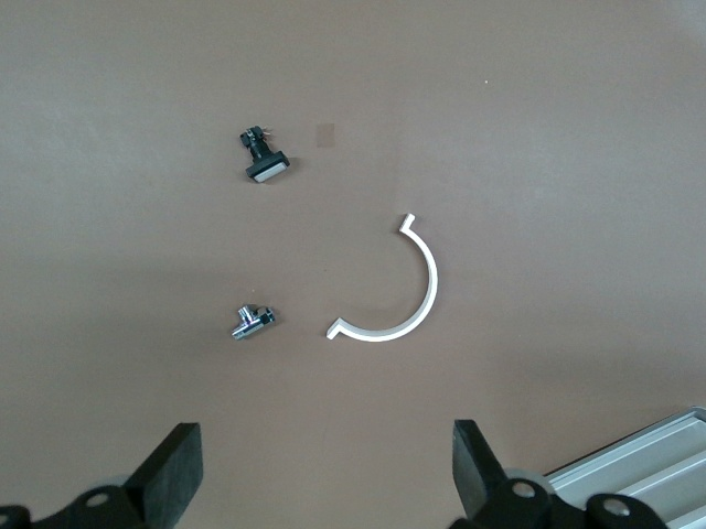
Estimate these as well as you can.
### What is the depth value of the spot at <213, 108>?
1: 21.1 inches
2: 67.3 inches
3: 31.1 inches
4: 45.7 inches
1: 21.1 inches

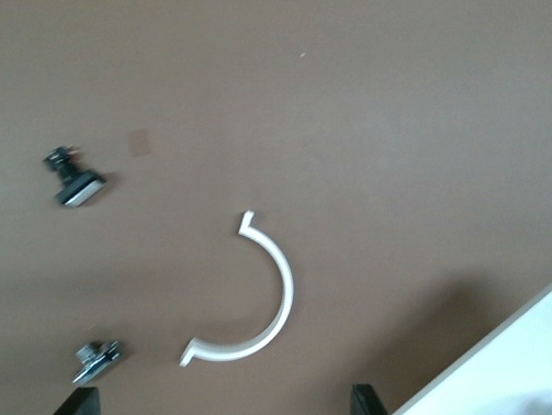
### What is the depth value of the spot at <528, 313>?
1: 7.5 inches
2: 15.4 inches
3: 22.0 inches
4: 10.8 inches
2: 15.4 inches

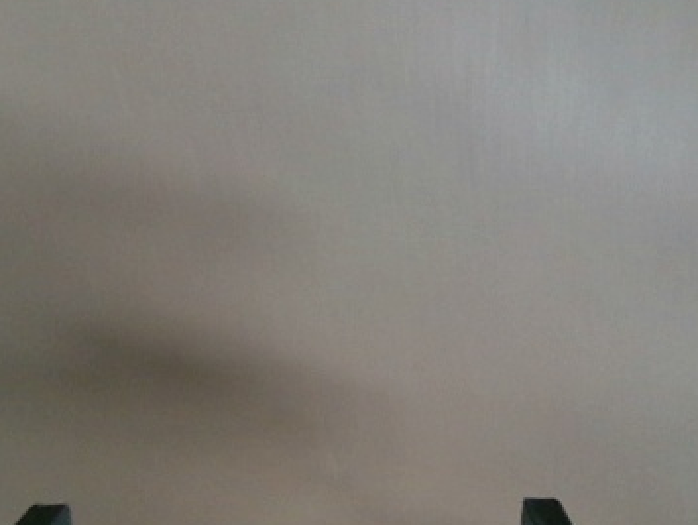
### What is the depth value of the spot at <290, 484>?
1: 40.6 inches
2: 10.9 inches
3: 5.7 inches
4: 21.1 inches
2: 10.9 inches

